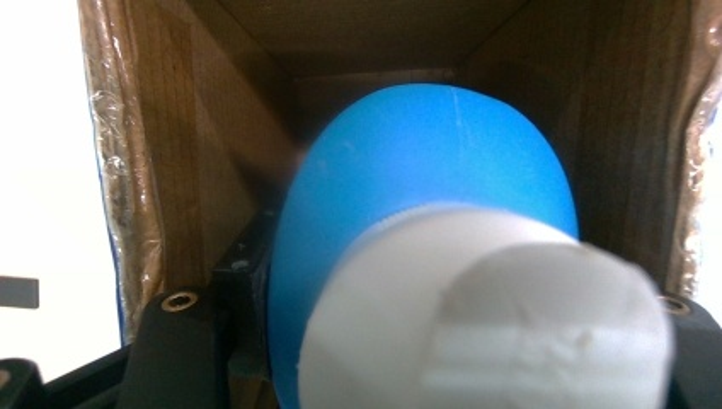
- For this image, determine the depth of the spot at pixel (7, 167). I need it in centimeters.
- Approximately 23.8 centimeters
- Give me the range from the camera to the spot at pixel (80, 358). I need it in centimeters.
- Approximately 25.6 centimeters
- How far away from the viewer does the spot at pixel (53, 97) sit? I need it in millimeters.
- Approximately 231 millimeters
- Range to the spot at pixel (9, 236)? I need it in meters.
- Approximately 0.244 meters
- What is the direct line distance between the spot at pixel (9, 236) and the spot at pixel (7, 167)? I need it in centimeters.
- Approximately 4.5 centimeters
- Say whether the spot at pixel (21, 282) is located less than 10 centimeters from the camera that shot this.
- No
